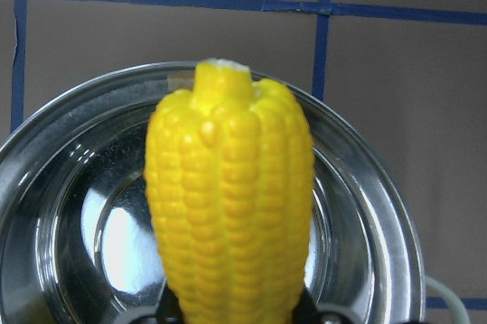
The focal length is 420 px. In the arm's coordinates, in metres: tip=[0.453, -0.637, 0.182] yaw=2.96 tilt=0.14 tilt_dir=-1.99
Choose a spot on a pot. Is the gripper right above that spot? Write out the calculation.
Pot: pixel (54, 244)
Spot straight below the gripper: (230, 287)
Offset right in the image ~ -0.106 m
Offset up in the image ~ -0.007 m, after correcting for the viewing angle (in raw pixels, the point is above the landing spot)
Image right, in the arm's axes = (cos(yaw), sin(yaw)) = (cos(2.96), sin(2.96)) = (-0.984, 0.181)
Image up, in the arm's axes = (-sin(yaw), cos(yaw)) = (-0.181, -0.984)
Move = offset right * image right + offset up * image up = -0.106 * (-0.984, 0.181) + (-0.007) * (-0.181, -0.984) = (0.106, -0.012) m
Target = tip + move = (0.453, -0.637) + (0.106, -0.012) = (0.559, -0.649) m
Distance to move = sqrt(0.106**2 + (-0.012)**2) = 0.107 m
Lined up (within 0.02 m)? 0.107 >= 0.02, so no
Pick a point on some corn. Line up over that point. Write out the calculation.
Corn: pixel (229, 171)
Spot straight below the gripper: (230, 287)
Offset right in the image ~ -0.004 m
Offset up in the image ~ 0.046 m
Image right, in the arm's axes = (cos(yaw), sin(yaw)) = (cos(2.96), sin(2.96)) = (-0.984, 0.181)
Image up, in the arm's axes = (-sin(yaw), cos(yaw)) = (-0.181, -0.984)
Move = offset right * image right + offset up * image up = -0.004 * (-0.984, 0.181) + 0.046 * (-0.181, -0.984) = (-0.004, -0.046) m
Target = tip + move = (0.453, -0.637) + (-0.004, -0.046) = (0.449, -0.683) m
Distance to move = sqrt((-0.004)**2 + (-0.046)**2) = 0.046 m
Lined up before the move (within 0.02 m)? 0.046 >= 0.02, so no
